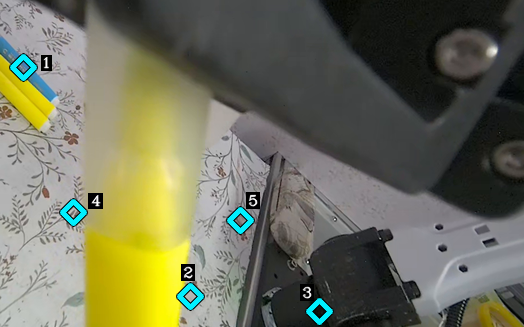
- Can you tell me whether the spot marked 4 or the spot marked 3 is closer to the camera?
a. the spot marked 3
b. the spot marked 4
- b.
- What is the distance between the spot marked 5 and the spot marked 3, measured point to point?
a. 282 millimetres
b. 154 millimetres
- b.
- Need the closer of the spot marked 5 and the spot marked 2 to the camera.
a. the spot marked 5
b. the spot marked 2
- b.
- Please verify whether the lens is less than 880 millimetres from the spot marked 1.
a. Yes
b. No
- a.
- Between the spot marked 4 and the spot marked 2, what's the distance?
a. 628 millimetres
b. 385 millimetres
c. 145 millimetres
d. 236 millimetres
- c.
